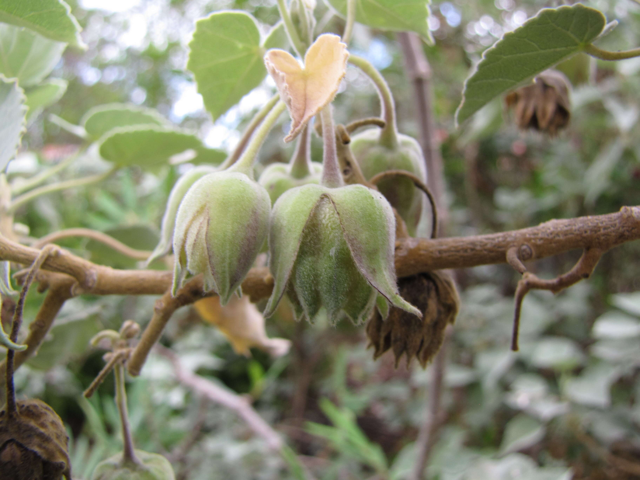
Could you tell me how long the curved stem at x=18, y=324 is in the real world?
roughly 26 millimeters
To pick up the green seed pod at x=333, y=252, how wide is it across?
roughly 23 millimeters
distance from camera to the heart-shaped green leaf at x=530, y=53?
roughly 111 millimeters
